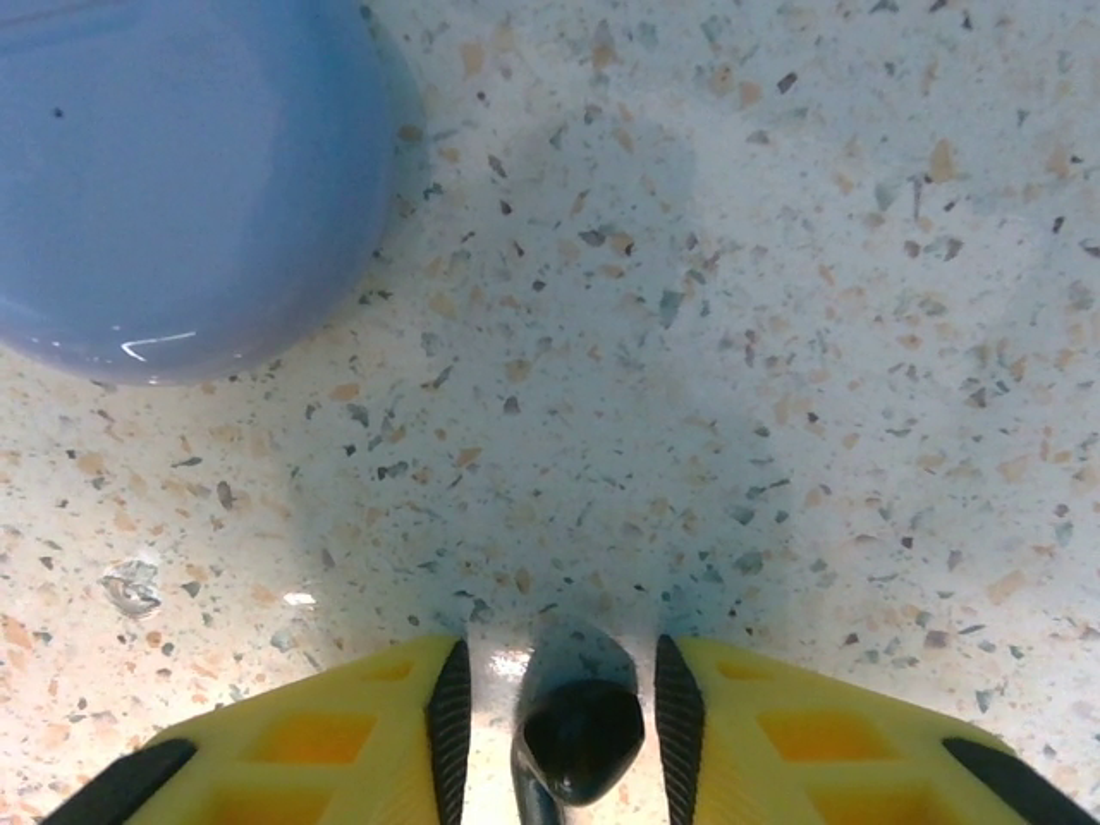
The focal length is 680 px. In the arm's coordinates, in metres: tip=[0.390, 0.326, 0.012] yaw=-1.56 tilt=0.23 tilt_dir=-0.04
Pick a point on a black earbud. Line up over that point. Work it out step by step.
Black earbud: at (585, 736)
Going straight down, the gripper lands at: (562, 669)
Offset right in the image ~ 0.003 m
Offset up in the image ~ -0.005 m
Image right, in the arm's axes = (cos(yaw), sin(yaw)) = (cos(-1.56), sin(-1.56)) = (0.011, -1.000)
Image up, in the arm's axes = (-sin(yaw), cos(yaw)) = (1.000, 0.011)
Move = offset right * image right + offset up * image up = 0.003 * (0.011, -1.000) + (-0.005) * (1.000, 0.011) = (-0.005, -0.003) m
Goal = tip + move = (0.390, 0.326) + (-0.005, -0.003) = (0.385, 0.323) m
Length of the move = sqrt((-0.005)**2 + (-0.003)**2) = 0.006 m
Lined up before moving (within 0.02 m)? 0.006 < 0.02, so yes
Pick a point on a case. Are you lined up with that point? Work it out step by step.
Case: at (155, 172)
Going straight down, the gripper lands at: (562, 669)
Offset right in the image ~ -0.035 m
Offset up in the image ~ 0.062 m
Image right, in the arm's axes = (cos(yaw), sin(yaw)) = (cos(-1.56), sin(-1.56)) = (0.011, -1.000)
Image up, in the arm's axes = (-sin(yaw), cos(yaw)) = (1.000, 0.011)
Move = offset right * image right + offset up * image up = -0.035 * (0.011, -1.000) + 0.062 * (1.000, 0.011) = (0.062, 0.036) m
Goal = tip + move = (0.390, 0.326) + (0.062, 0.036) = (0.452, 0.362) m
Length of the move = sqrt(0.062**2 + 0.036**2) = 0.072 m
Lined up (within 0.02 m)? 0.072 >= 0.02, so no
